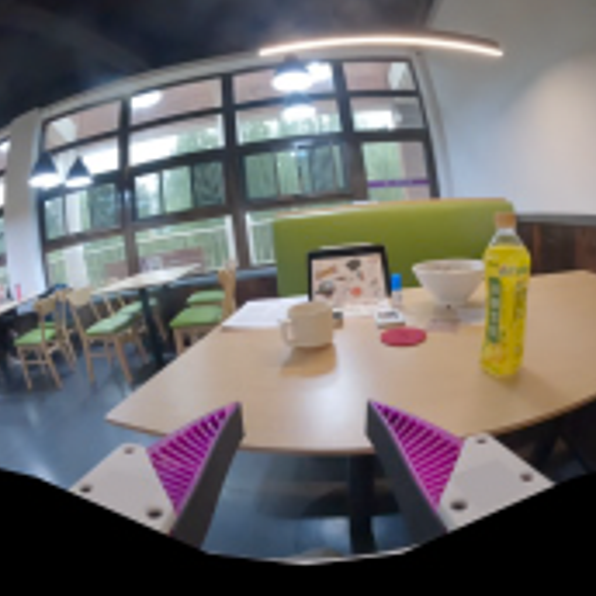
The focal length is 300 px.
From where the picture was taken, the spot at pixel [344, 216] is about 1.44 m away.
In camera coordinates, the small flat pink disc at [403, 334] has a depth of 0.56 m.
The bottle at [507, 303] lies at a distance from the spot at pixel [490, 67] of about 2.15 m.
Along the camera's viewing axis, the green bench at [386, 233] is 1.43 m out.
